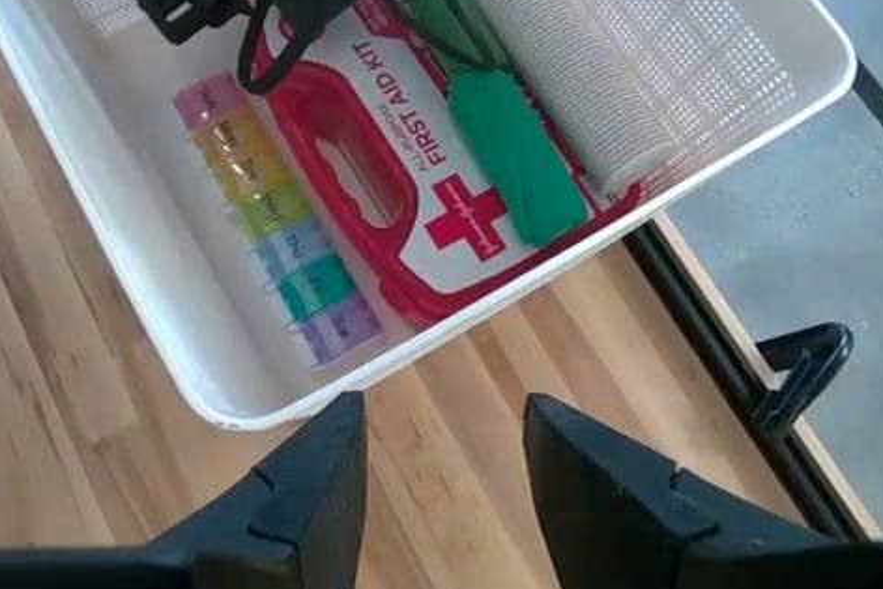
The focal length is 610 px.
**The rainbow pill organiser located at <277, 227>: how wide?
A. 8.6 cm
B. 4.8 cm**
B

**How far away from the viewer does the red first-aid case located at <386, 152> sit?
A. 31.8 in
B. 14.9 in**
B

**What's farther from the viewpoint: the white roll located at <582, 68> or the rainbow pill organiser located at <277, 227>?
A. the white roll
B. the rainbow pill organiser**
B

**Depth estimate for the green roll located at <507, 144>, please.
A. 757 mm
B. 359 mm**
B

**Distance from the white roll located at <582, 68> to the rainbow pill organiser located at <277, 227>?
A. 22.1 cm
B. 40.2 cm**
A

